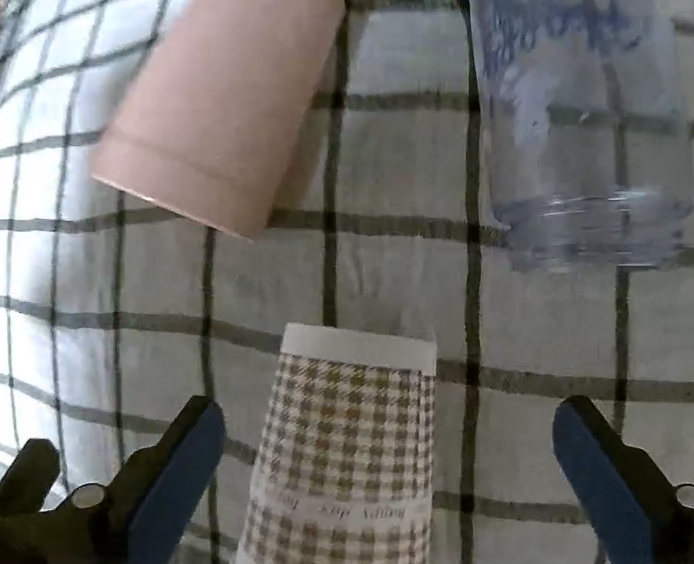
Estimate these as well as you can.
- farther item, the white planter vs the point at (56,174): no white planter in this image
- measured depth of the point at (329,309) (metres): 0.185
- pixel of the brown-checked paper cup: (338,479)
